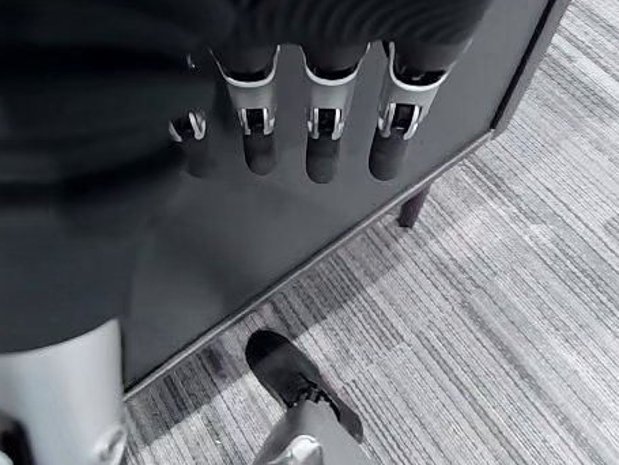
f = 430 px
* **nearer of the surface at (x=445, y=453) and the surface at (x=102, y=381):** the surface at (x=102, y=381)
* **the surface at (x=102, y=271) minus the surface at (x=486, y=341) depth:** -49cm
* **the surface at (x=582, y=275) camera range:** 58cm
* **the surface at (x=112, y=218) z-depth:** 6cm
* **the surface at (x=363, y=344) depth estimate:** 58cm
